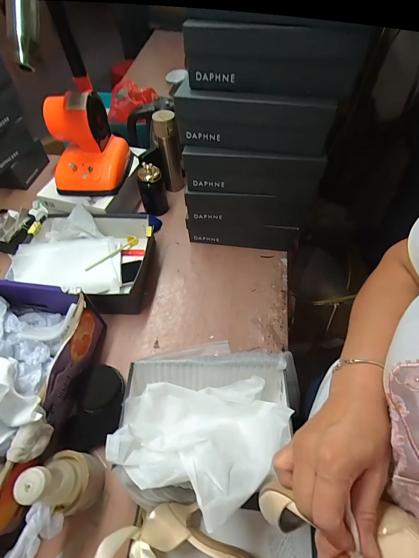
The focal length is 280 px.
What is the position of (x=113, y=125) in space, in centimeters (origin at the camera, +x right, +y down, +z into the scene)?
(-31.4, -50.3, 93.3)

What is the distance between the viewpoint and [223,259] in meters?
0.791

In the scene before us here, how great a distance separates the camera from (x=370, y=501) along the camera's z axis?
0.740 ft

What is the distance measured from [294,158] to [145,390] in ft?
1.781

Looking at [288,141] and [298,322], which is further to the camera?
[298,322]

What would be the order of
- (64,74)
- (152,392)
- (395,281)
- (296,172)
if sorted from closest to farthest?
(395,281), (152,392), (296,172), (64,74)

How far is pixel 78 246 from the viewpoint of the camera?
2.446ft

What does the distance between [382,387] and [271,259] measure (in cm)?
54.4

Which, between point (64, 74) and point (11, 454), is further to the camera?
point (64, 74)

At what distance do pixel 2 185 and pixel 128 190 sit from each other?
1.526 feet

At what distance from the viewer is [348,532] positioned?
0.216 m

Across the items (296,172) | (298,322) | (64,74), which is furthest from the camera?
(298,322)

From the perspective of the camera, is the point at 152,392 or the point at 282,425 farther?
the point at 152,392

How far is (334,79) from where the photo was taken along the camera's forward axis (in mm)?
545

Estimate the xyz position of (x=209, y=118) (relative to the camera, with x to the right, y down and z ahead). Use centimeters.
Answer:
(0.0, -32.3, 57.3)

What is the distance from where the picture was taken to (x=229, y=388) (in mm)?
549

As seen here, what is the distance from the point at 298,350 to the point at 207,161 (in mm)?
934

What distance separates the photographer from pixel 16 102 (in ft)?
2.883

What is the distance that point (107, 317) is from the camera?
2.331 ft

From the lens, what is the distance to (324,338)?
45.90 inches

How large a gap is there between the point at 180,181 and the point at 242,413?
2.318ft

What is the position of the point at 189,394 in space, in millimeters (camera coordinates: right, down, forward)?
(-38, 223, 547)

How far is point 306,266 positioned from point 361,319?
901 millimetres
